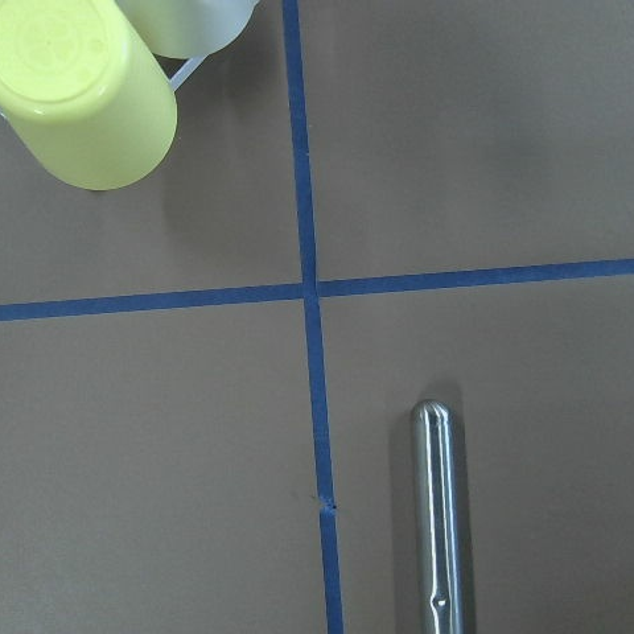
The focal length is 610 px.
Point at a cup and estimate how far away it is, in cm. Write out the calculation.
Location: (81, 89)
Endpoints: (10, 125), (140, 38)
Span in pixels = √((140 - 10)² + (125 - 38)²) = 156 px
Real span ≈ 6.0 cm
Depth = focal length · real span / span in pixels = 610 · 6.0 / 156 = 23.5 cm
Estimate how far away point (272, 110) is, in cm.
37.8
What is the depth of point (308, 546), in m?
0.385
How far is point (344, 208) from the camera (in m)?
0.380
